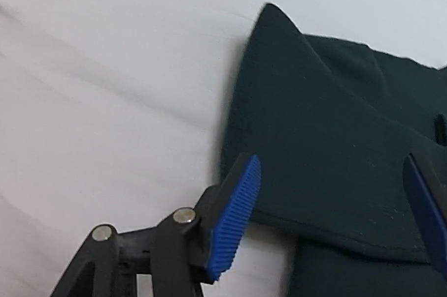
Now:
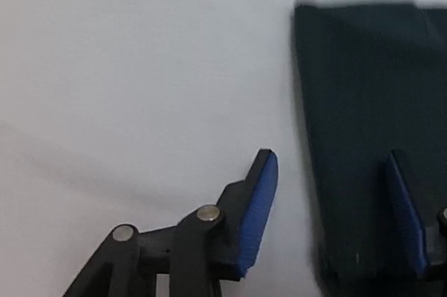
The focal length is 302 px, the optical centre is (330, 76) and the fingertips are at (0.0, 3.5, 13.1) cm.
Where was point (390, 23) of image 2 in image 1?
[342, 50]
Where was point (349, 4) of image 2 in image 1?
[314, 35]
